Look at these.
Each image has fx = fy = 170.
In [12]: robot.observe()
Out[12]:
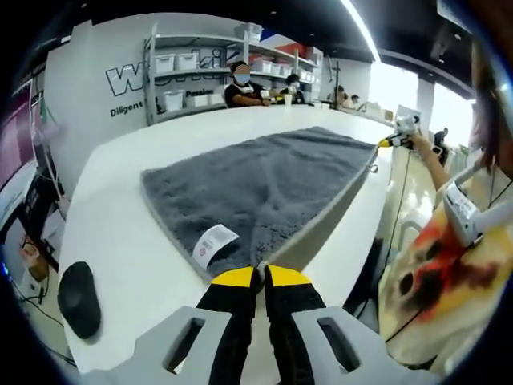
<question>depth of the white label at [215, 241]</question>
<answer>149 mm</answer>
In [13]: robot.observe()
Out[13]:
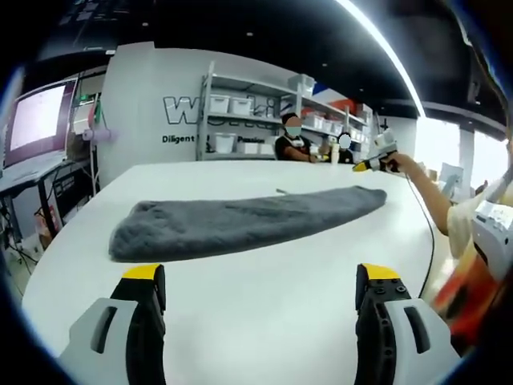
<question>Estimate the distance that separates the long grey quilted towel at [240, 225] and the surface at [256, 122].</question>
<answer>3008 mm</answer>
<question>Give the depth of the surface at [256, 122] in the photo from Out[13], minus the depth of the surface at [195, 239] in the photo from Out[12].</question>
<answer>2774 mm</answer>
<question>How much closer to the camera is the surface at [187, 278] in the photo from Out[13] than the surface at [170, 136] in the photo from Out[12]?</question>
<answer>430 mm</answer>
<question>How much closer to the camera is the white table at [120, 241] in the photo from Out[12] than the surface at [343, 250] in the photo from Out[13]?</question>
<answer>60 mm</answer>
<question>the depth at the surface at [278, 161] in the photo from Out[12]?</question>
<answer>351 mm</answer>
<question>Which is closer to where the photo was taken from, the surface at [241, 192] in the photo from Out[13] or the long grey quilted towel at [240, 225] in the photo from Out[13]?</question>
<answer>The long grey quilted towel at [240, 225] in the photo from Out[13]</answer>
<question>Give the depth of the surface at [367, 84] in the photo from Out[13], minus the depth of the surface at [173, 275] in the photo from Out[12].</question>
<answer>2728 mm</answer>
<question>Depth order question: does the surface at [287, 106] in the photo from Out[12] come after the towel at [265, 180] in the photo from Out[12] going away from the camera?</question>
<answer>Yes</answer>
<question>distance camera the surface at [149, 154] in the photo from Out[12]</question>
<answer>429 mm</answer>
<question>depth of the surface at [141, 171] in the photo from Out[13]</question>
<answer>693 mm</answer>
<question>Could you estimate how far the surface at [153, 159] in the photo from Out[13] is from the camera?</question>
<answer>2256 mm</answer>
